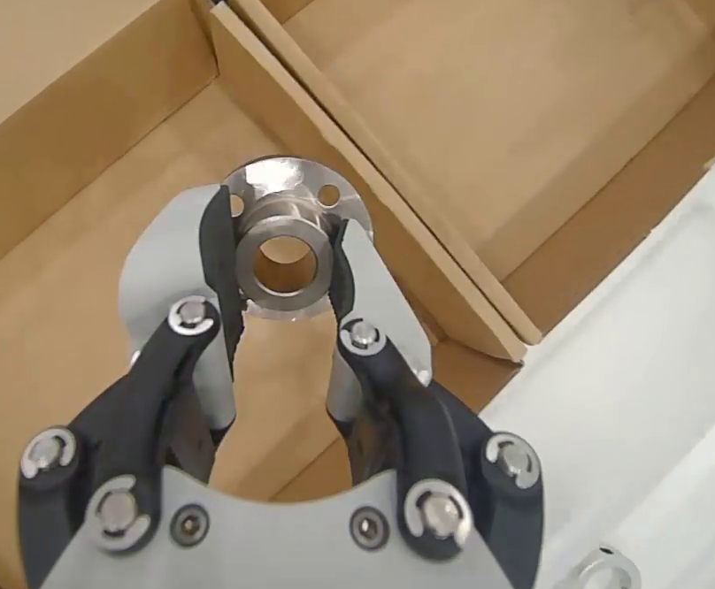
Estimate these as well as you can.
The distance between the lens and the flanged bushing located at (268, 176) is 4.9 in.
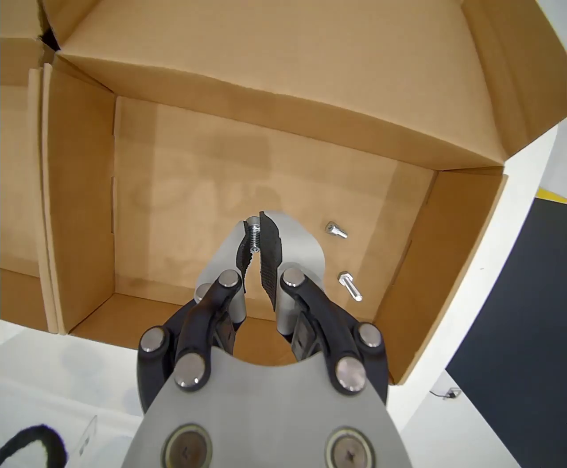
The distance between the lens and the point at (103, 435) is 12.5 in.
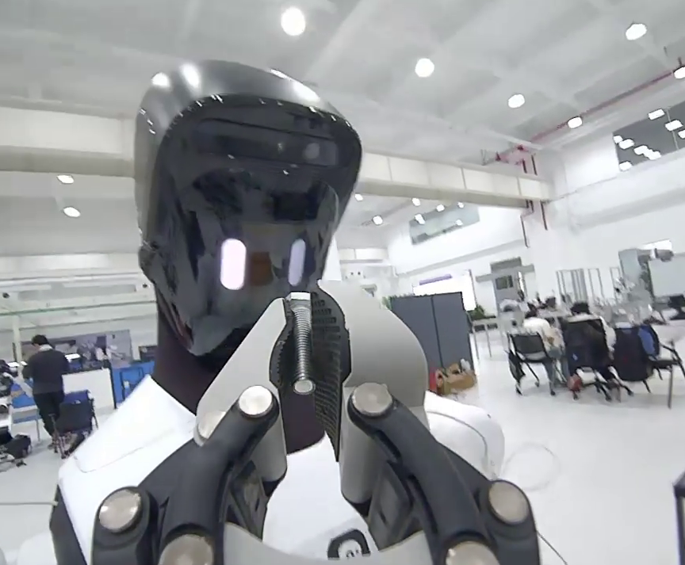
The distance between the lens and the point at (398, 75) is 196.1 in.
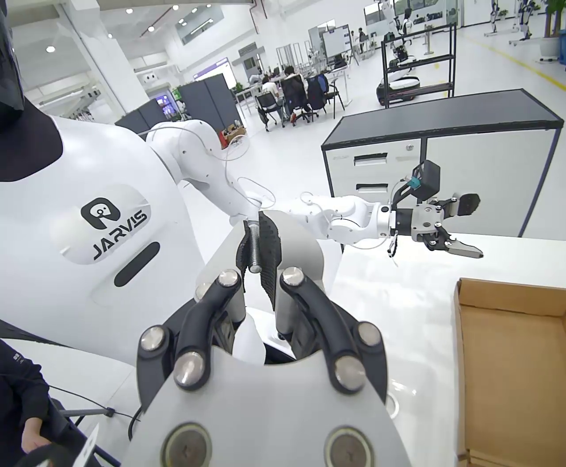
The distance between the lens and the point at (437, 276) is 20.2 in.
